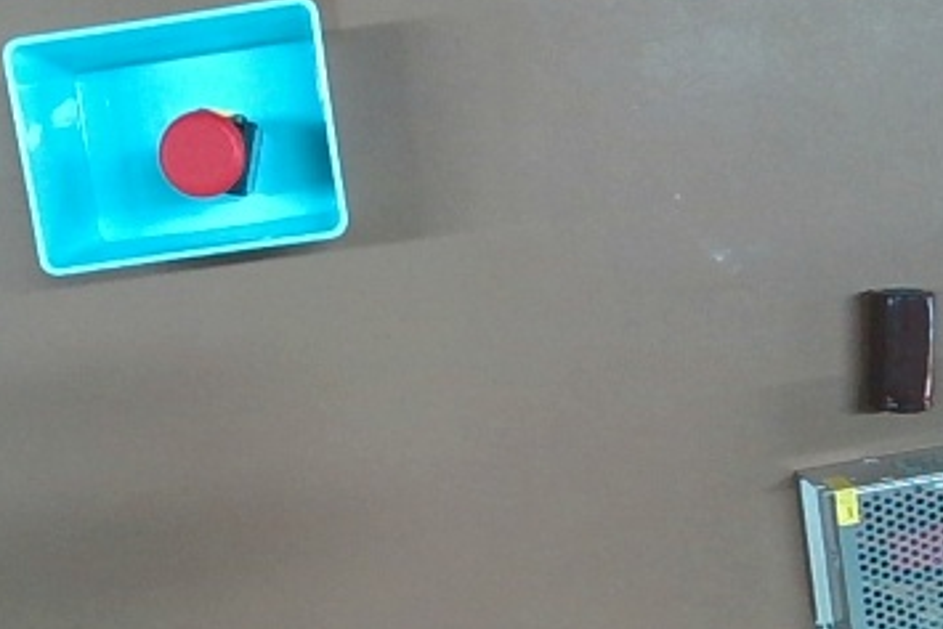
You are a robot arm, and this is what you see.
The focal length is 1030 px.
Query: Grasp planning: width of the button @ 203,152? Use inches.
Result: Approximately 1.6 in.
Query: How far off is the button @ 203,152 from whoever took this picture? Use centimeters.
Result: Approximately 45.7 cm.
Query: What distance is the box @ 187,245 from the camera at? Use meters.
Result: Approximately 0.506 m.
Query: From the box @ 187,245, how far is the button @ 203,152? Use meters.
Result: Approximately 0.065 m.
